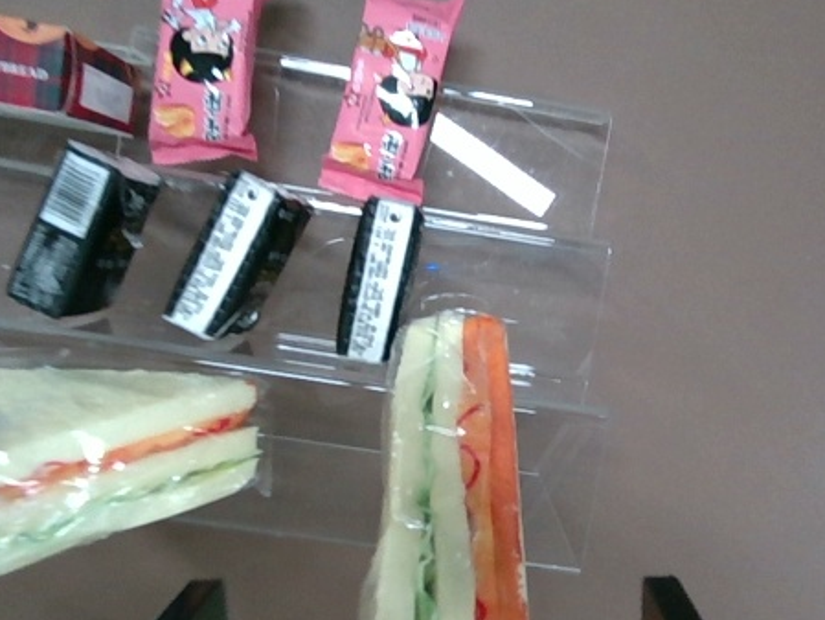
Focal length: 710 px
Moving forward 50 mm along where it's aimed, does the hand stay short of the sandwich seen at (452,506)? Yep.
